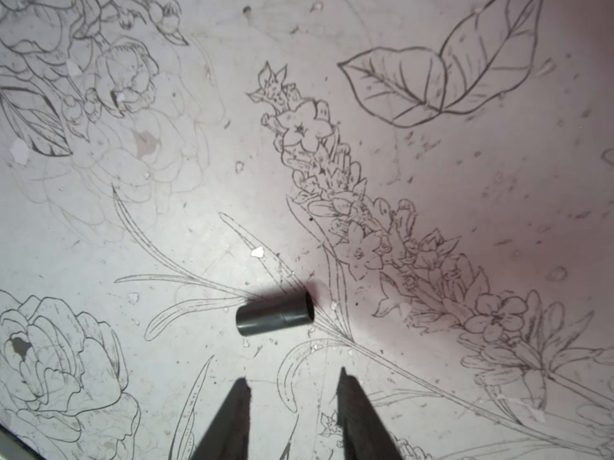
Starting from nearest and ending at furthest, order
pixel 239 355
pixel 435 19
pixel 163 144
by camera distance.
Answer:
pixel 435 19 → pixel 163 144 → pixel 239 355

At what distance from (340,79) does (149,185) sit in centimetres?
9.5

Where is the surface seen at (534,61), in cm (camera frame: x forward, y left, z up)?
(10.2, -7.6, 5.4)

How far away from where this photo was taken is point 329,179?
0.394ft

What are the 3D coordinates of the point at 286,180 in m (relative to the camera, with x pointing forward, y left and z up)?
(0.123, 0.009, 0.020)

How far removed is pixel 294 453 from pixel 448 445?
0.08m

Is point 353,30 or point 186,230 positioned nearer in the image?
point 353,30

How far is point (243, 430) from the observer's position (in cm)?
8.0

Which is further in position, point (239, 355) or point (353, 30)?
point (239, 355)

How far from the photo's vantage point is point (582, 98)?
0.336 feet

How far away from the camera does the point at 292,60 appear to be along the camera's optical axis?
0.11m

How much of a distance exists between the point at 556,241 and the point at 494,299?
0.03m

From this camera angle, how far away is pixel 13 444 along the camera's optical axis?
19.9 centimetres

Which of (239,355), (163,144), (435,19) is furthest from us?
(239,355)

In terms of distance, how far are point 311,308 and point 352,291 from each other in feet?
0.07

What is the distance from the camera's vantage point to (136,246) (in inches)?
5.52

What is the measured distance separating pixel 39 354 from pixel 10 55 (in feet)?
0.51

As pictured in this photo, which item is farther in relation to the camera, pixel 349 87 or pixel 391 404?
pixel 391 404

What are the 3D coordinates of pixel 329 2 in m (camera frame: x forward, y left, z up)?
(0.105, -0.008, 0.077)

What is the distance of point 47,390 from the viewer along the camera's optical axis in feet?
0.58

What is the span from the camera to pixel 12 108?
133mm

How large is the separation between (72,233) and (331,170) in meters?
0.14

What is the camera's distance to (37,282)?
0.510 feet
